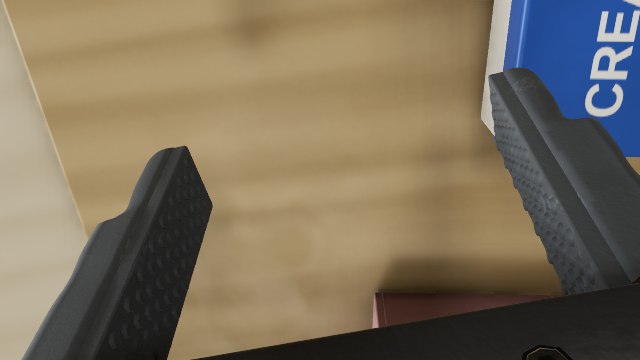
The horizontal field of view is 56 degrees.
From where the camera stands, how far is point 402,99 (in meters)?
0.211

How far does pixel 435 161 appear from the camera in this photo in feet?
0.720

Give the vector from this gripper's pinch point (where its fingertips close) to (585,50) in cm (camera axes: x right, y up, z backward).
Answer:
(6.9, 2.7, -1.5)

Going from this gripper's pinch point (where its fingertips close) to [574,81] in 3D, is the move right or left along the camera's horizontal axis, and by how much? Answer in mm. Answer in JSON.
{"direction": "right", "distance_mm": 67}

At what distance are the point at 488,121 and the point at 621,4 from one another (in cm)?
5.3

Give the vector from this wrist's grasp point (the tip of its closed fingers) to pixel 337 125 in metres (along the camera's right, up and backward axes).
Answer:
(0.001, 0.011, -0.063)

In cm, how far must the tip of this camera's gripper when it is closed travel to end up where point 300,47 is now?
6.5

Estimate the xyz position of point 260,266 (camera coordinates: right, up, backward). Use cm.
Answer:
(-2.4, -3.4, -23.8)

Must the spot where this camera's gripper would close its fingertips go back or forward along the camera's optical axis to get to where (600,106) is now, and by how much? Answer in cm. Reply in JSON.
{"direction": "forward", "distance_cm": 2.1}

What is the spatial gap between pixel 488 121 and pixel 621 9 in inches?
2.05

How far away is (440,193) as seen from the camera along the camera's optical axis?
0.735 ft

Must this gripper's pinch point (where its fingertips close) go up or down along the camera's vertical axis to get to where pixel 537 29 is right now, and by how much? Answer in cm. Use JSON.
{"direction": "up", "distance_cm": 3.3}

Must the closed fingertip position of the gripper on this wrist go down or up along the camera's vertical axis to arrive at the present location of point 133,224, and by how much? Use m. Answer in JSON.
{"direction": "down", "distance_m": 0.018}

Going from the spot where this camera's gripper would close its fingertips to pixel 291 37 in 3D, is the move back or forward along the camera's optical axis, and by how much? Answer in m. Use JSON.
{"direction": "forward", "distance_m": 0.051}

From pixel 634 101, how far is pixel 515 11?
0.142 ft

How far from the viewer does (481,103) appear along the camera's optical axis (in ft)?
0.691

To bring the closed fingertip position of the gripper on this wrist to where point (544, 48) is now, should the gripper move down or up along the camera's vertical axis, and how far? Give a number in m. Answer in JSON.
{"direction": "up", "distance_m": 0.028}

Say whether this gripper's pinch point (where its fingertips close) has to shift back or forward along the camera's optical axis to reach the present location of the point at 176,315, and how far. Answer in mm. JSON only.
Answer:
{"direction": "back", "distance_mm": 27}

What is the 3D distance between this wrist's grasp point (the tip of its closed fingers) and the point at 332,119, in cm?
6.3

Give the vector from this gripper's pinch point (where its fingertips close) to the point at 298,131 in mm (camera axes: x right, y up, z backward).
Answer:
(-13, 8, -64)
